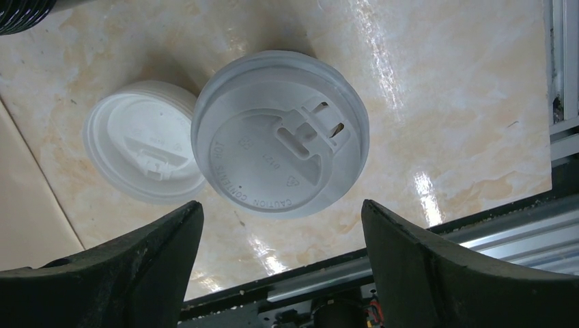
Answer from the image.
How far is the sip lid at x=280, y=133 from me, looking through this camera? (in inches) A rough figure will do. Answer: 5 inches or so.
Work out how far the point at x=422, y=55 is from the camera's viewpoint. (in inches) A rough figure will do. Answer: 8 inches or so.
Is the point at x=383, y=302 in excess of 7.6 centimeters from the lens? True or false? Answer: True
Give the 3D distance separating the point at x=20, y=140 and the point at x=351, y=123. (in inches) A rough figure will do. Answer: Best guess: 12 inches.
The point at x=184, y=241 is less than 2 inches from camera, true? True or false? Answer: False
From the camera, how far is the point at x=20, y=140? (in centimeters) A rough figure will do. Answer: Close to 26 centimeters.
